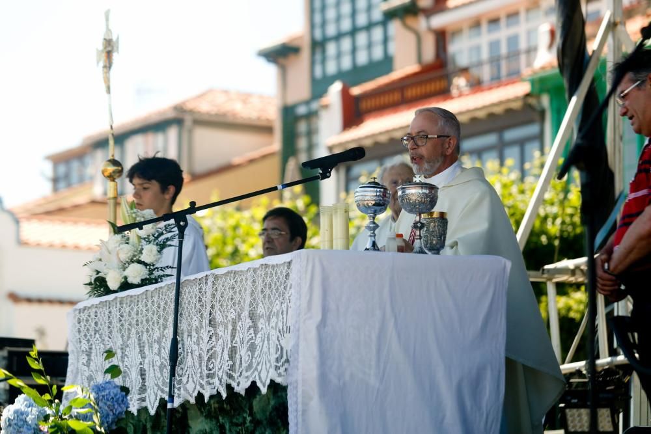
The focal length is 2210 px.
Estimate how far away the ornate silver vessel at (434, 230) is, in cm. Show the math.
Opposite edges: (434, 211), (434, 254)
Physical size parallel to the image plane ≈ 19.2 cm
Size in the image = 254 - 211 = 43 px
Depth = focal length × physical size / size in the image = 2210 × 19.2 / 43 = 986.8 cm
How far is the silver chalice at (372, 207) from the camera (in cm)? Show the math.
Opposite edges: (372, 179), (371, 251)
Physical size parallel to the image plane ≈ 32.1 cm
Size in the image = √((372 - 371)² + (251 - 179)²) = 72 px
Depth = focal length × physical size / size in the image = 2210 × 32.1 / 72 = 985.3 cm
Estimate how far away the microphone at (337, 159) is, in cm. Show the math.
Opposite edges: (303, 167), (365, 150)
Physical size parallel to the image plane ≈ 28.5 cm
Size in the image = √((365 - 303)² + (167 - 150)²) = 64 px
Depth = focal length × physical size / size in the image = 2210 × 28.5 / 64 = 984.1 cm
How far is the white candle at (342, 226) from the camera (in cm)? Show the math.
Opposite edges: (340, 203), (341, 250)
Physical size parallel to the image plane ≈ 22.1 cm
Size in the image = √((341 - 340)² + (250 - 203)²) = 47 px
Depth = focal length × physical size / size in the image = 2210 × 22.1 / 47 = 1039.2 cm
